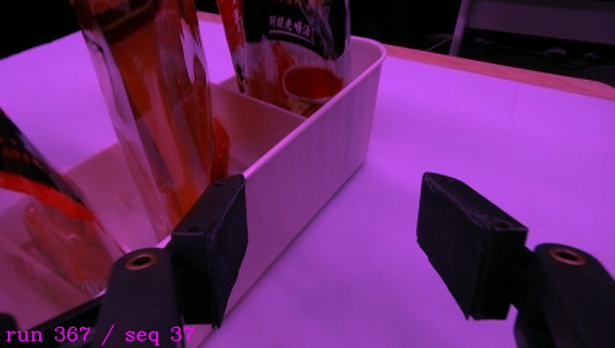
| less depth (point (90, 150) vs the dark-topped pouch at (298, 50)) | The dark-topped pouch at (298, 50). |
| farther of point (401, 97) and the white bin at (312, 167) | Point (401, 97). |
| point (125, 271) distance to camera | 61 mm. |
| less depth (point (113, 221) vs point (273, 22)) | Point (273, 22). |
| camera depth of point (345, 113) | 185 mm. |
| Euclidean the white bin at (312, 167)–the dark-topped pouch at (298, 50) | 73 mm. |
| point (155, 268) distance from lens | 62 mm. |
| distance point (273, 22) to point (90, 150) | 231 mm. |
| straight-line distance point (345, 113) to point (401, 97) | 172 mm. |
